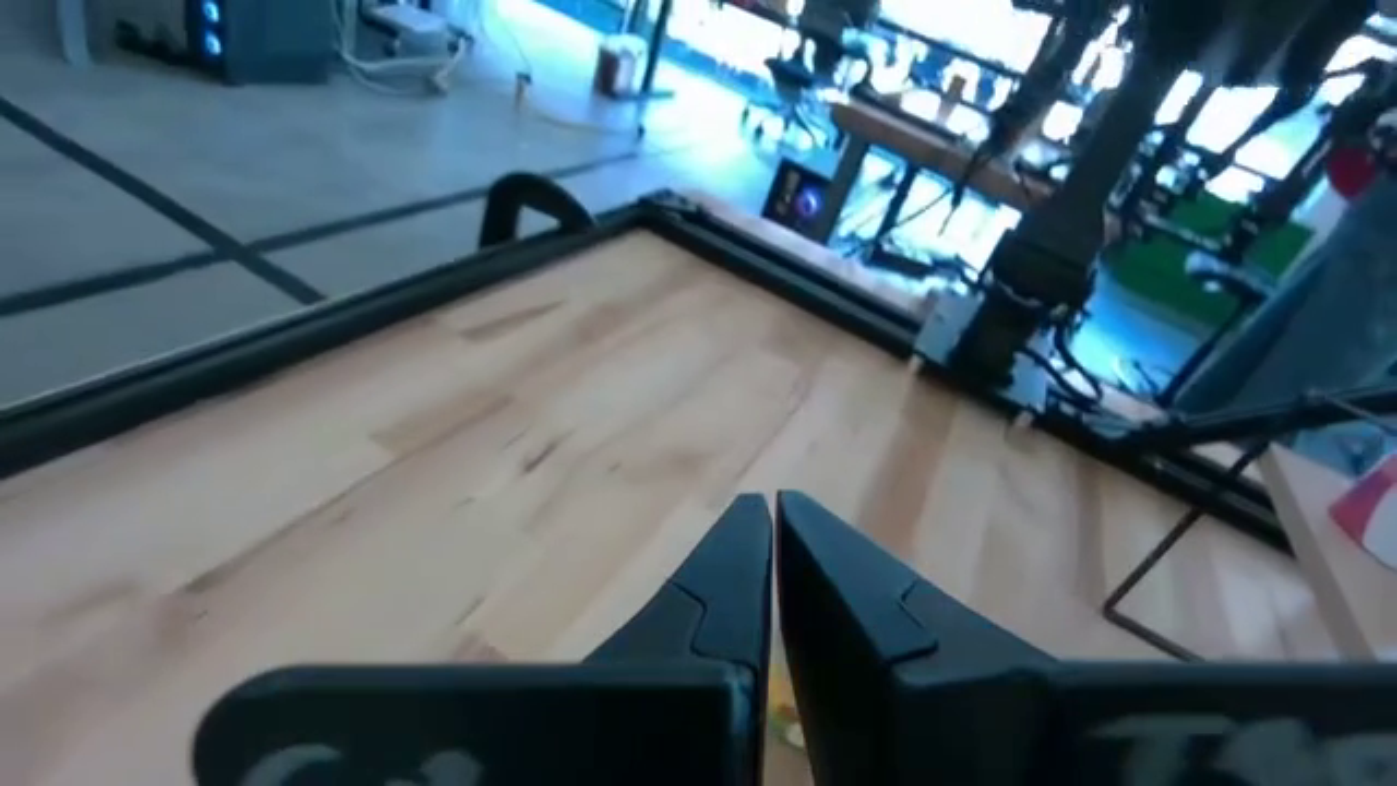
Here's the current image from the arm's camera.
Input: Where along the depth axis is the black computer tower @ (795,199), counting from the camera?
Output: 278.9 cm
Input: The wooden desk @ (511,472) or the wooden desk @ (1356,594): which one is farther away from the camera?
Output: the wooden desk @ (511,472)
